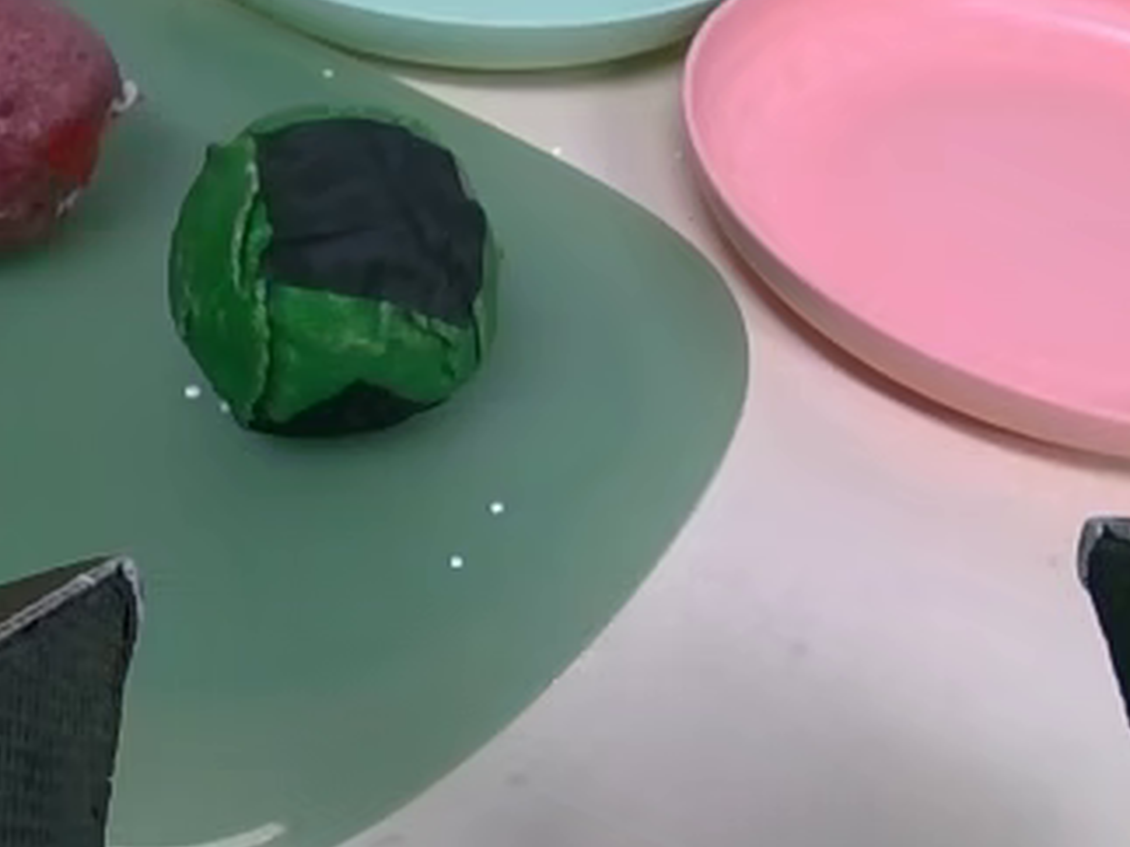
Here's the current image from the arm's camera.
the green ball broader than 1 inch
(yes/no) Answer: yes
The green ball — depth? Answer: That's 9.0 inches.
